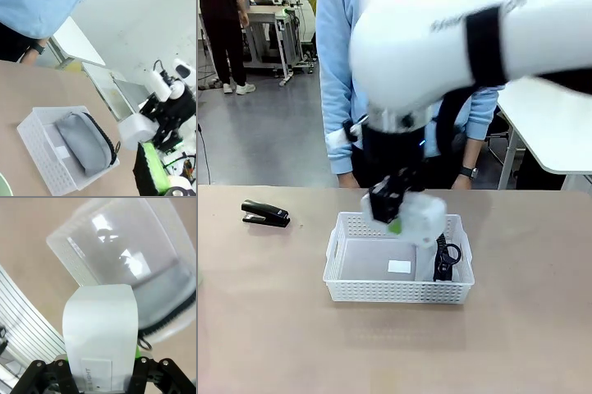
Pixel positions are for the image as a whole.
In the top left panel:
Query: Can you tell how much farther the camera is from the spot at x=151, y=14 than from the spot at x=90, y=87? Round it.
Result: ~2.2m
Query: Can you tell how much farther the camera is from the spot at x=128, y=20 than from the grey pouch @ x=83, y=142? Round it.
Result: ~2.7m
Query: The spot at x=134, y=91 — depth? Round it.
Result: ~2.3m
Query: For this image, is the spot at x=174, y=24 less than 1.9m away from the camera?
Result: no
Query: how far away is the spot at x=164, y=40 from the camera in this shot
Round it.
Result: ~3.3m
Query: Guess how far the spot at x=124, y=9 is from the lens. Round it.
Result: ~3.2m
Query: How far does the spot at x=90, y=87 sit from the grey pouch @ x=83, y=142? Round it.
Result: ~0.5m
